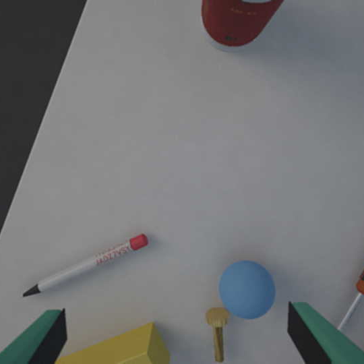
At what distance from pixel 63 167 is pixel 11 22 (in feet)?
2.81

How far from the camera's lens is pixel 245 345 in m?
0.26

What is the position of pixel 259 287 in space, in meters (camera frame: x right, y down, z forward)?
(0.055, 0.075, 0.206)

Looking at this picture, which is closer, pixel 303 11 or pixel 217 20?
pixel 217 20

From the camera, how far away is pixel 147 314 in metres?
0.26

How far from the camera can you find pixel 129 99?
8.85 inches

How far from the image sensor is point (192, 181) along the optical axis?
0.23m

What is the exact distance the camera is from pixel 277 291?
24.8 cm

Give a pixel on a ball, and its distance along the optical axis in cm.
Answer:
(247, 289), 20.5 cm

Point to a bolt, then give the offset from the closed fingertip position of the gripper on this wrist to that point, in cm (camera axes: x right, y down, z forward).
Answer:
(217, 322), offset (3.0, 5.7, 11.7)

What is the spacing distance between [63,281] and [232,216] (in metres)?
0.15

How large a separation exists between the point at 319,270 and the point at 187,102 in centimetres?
17.6

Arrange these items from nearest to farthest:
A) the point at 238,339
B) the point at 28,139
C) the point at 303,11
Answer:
the point at 303,11
the point at 238,339
the point at 28,139

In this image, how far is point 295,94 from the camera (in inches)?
8.71

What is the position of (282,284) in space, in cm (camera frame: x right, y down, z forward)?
(8.6, 8.7, 24.7)

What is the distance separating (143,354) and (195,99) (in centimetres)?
19.7

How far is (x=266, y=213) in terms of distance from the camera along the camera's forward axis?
23.7cm

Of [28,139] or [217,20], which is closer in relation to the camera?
[217,20]

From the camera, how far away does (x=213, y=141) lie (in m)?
0.23
